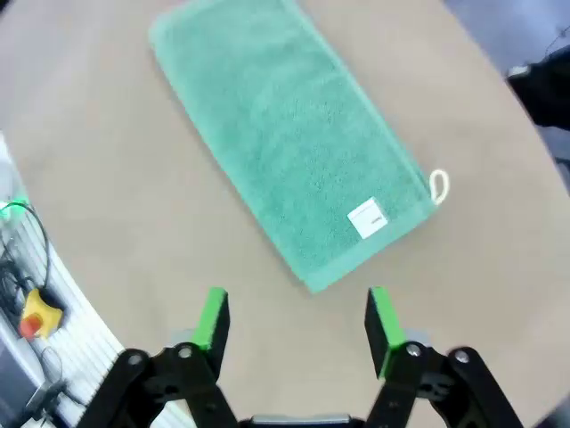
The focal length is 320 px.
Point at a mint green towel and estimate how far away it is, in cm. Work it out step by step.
Location: (307, 152)
Edge pixels: (221, 167), (352, 77)
Span in the image = √((352 - 221)² + (167 - 77)²) = 159 px
Real span ≈ 17.0 cm
Distance = focal length × real span / span in the image = 320 × 17.0 / 159 = 34.2 cm
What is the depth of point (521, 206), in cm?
31.2
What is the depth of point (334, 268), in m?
0.339
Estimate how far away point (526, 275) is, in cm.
31.9
